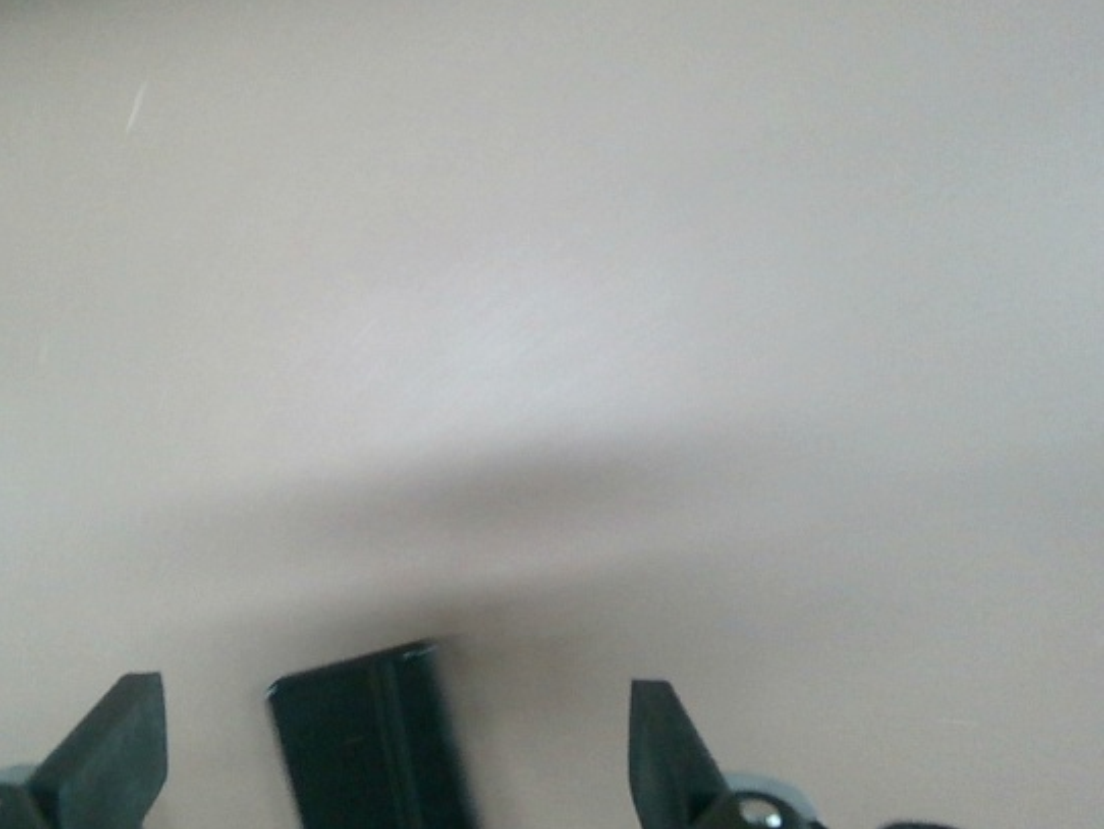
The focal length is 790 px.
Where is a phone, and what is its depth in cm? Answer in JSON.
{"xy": [379, 785], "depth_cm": 32.1}
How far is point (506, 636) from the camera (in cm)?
32.4
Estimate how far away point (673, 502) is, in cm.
32.1
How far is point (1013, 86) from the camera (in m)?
0.32
